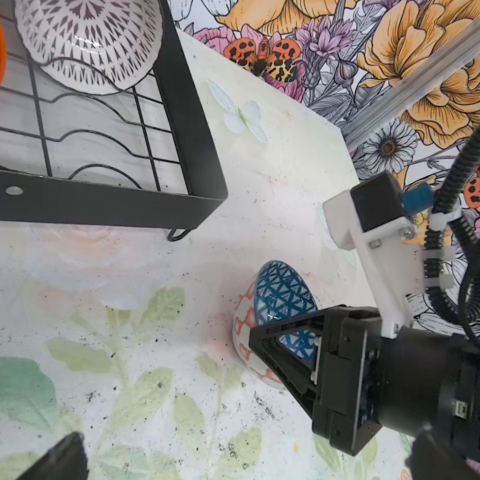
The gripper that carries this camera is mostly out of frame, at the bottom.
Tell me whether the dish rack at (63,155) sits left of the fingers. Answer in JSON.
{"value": true}
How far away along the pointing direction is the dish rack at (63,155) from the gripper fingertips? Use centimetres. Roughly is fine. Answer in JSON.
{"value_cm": 21}
